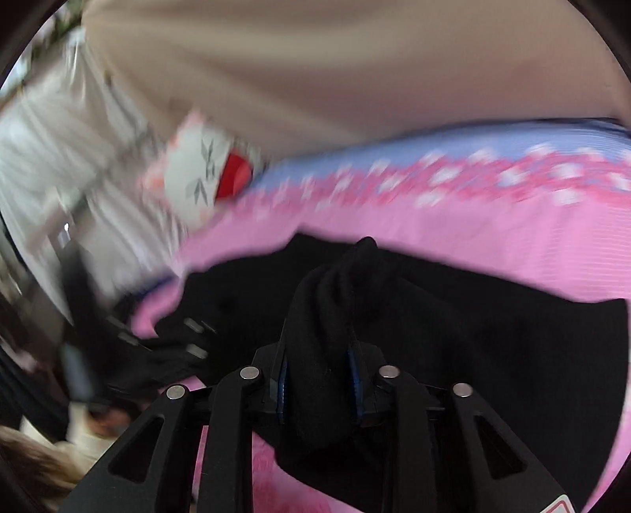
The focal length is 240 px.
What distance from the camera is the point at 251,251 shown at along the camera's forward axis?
443mm

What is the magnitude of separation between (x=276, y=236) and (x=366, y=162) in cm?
22.2

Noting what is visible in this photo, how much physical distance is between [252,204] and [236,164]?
0.195 meters

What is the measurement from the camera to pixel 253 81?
1.242ft

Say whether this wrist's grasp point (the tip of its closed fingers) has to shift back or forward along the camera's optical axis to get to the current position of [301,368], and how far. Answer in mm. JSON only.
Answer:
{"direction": "back", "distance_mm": 37}

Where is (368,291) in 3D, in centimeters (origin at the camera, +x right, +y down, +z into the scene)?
(4.4, 2.3, 20.4)

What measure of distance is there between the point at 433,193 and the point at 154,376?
0.357m

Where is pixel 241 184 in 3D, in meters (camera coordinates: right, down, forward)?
(-0.246, -0.261, 0.745)

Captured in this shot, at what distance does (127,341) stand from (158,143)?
85.7cm

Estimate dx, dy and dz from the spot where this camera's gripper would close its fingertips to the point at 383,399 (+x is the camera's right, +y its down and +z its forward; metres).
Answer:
(0.020, 0.007, -0.061)

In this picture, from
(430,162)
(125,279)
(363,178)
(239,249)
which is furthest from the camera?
(125,279)

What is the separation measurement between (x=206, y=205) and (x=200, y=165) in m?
0.132

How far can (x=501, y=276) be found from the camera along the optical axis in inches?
6.62

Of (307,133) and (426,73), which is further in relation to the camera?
(307,133)

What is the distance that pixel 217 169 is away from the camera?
2.237ft

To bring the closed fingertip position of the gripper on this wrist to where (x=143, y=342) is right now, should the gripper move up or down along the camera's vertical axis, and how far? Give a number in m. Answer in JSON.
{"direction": "down", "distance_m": 0.031}

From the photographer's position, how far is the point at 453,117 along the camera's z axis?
300 millimetres

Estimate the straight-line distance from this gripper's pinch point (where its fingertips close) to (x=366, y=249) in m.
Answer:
0.124

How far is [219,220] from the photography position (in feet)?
2.365

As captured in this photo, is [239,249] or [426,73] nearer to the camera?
[426,73]

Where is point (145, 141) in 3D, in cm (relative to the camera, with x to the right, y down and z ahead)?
(-65.0, -46.6, 67.3)

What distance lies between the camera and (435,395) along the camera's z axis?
6.8 cm

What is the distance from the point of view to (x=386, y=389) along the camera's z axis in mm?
71

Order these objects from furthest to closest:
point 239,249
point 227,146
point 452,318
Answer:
1. point 227,146
2. point 239,249
3. point 452,318

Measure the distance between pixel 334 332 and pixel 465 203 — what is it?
0.787 ft

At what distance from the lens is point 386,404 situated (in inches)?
2.61

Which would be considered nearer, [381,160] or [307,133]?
[381,160]
